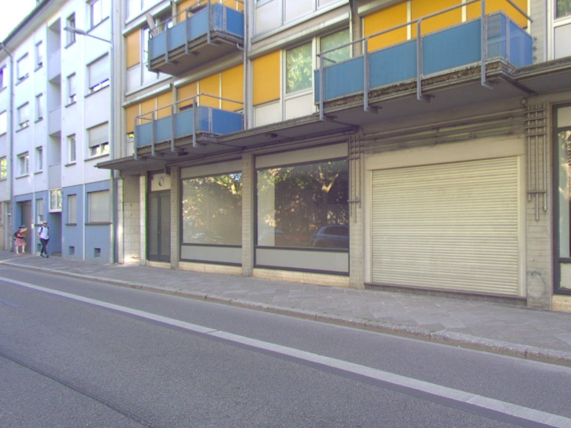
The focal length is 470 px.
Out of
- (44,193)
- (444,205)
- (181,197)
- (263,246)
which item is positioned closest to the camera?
(444,205)

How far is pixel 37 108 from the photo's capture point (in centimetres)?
2795

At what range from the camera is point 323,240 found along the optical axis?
21.0m

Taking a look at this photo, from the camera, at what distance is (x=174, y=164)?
53.2ft

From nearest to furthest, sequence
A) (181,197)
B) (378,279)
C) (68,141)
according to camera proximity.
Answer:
1. (378,279)
2. (181,197)
3. (68,141)

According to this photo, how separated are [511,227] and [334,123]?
13.7ft

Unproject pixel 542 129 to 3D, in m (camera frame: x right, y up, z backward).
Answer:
(4.26, 1.37, -7.40)

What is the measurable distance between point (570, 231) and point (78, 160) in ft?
68.9

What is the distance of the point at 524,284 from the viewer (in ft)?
25.2

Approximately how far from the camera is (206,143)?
1279 centimetres

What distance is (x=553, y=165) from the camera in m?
7.35

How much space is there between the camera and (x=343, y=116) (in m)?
9.41

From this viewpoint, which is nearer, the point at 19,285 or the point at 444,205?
the point at 444,205

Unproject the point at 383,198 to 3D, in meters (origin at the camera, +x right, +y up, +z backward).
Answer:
(2.13, 0.32, -10.02)

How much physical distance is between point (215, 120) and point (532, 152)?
8.14 metres

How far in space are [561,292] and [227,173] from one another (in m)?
9.73

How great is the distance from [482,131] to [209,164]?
885 cm

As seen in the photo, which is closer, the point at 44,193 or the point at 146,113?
the point at 146,113

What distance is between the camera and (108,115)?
2037cm

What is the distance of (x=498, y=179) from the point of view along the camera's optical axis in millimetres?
8108

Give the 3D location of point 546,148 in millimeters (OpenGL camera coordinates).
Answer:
(4317, 1065, -7387)

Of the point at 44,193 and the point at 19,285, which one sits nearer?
the point at 19,285

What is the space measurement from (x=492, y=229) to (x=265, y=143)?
668 centimetres
